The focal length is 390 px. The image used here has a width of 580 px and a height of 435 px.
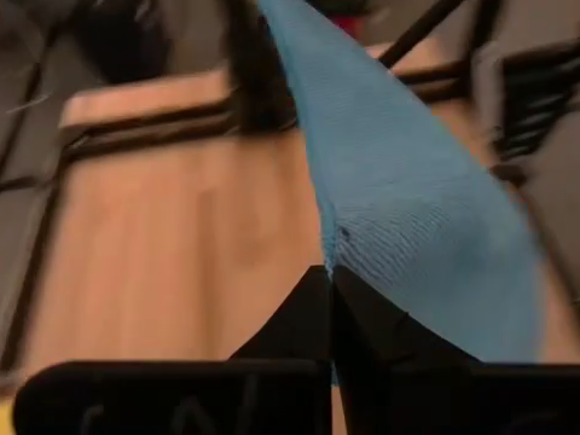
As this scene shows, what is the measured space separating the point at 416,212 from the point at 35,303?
613mm

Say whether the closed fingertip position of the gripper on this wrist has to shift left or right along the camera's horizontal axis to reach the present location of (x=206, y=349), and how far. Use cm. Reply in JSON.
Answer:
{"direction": "left", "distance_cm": 12.1}

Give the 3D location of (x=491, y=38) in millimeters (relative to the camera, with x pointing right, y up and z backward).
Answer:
(308, 275, -589)

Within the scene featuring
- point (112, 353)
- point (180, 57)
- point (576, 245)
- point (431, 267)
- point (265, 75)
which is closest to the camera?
point (431, 267)

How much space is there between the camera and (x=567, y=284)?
19.66 inches

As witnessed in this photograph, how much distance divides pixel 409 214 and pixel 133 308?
50.6 centimetres

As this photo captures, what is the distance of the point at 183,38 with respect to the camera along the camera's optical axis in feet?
7.050

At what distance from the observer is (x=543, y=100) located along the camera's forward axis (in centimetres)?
71.2

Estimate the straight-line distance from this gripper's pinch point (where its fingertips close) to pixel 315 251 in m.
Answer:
0.457

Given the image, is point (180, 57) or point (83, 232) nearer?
point (83, 232)

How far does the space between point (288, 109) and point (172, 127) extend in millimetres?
219

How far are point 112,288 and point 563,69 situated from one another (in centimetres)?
83.2

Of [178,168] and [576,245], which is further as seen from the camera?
[576,245]

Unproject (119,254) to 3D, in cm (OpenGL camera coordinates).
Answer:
(-26.0, -5.6, -59.9)

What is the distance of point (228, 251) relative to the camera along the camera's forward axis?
579 mm

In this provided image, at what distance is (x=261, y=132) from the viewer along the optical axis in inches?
27.63

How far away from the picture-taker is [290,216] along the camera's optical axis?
0.601 metres

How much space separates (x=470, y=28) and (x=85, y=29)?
184.3 centimetres

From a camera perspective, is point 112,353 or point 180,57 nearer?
point 112,353

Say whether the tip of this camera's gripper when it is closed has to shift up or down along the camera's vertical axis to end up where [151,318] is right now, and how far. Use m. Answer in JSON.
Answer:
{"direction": "down", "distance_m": 0.118}

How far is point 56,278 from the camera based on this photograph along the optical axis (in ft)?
1.931

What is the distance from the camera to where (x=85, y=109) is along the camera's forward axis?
2.543 feet

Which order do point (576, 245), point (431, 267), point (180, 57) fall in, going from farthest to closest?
point (180, 57)
point (576, 245)
point (431, 267)

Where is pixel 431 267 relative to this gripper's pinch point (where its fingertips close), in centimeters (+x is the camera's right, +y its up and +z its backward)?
(3.6, 0.3, -2.4)

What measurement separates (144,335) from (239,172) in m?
0.292

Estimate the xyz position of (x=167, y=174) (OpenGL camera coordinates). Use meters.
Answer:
(-0.210, 0.073, -0.676)

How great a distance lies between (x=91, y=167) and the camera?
0.705m
